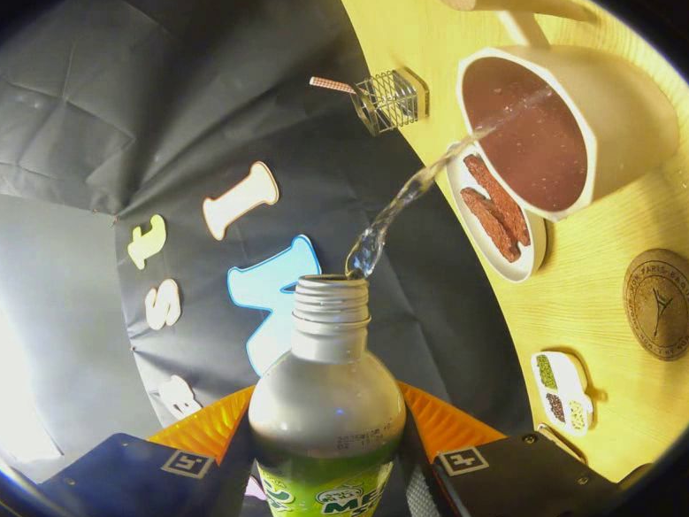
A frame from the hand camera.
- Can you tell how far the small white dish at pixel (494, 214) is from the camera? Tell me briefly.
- The small white dish at pixel (494, 214) is at a depth of 12.9 inches.
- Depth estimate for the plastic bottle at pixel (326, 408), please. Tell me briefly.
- The distance from the camera to the plastic bottle at pixel (326, 408) is 3.3 inches.
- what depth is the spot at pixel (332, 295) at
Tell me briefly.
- The distance between the lens and the spot at pixel (332, 295) is 3.8 inches.
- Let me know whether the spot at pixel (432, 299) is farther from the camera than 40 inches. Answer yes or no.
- No
